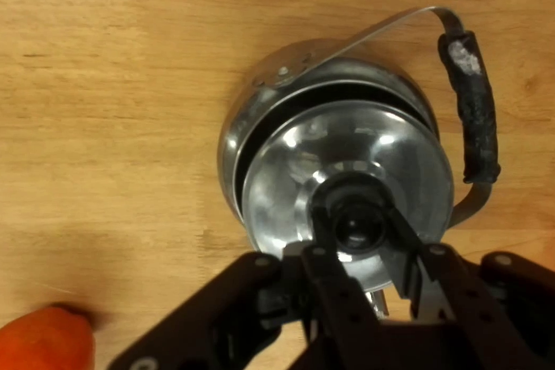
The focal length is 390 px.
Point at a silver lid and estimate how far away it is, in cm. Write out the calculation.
Position in the image: (351, 135)
Edges: (243, 185), (448, 165)
Size in the image = √((448 - 243)² + (185 - 165)²) = 206 px
Real size ≈ 9.2 cm
Depth = focal length × real size / size in the image = 390 × 9.2 / 206 = 17.4 cm
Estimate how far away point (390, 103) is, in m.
0.169
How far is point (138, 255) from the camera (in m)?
0.286
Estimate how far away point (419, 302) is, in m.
0.132
